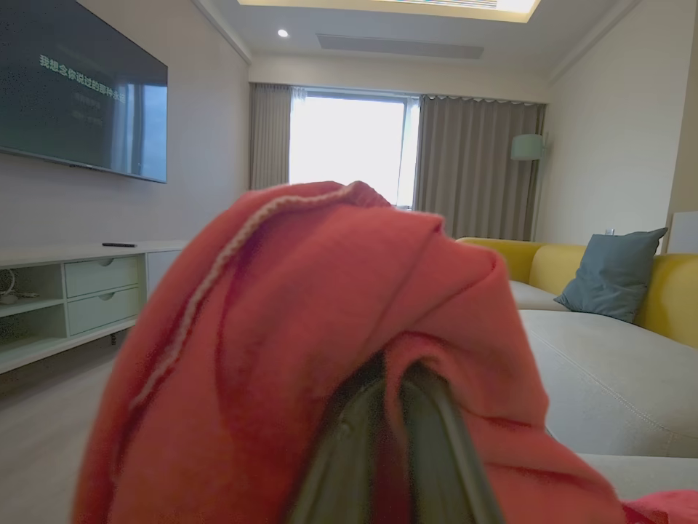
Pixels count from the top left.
the spot at pixel (514, 103) z distance from camera: 11 feet
sensor-to-spot at pixel (696, 251) distance: 5 feet
the spot at pixel (279, 135) depth (from camera): 12 feet
camera-to-spot at pixel (112, 43) distance: 6 feet
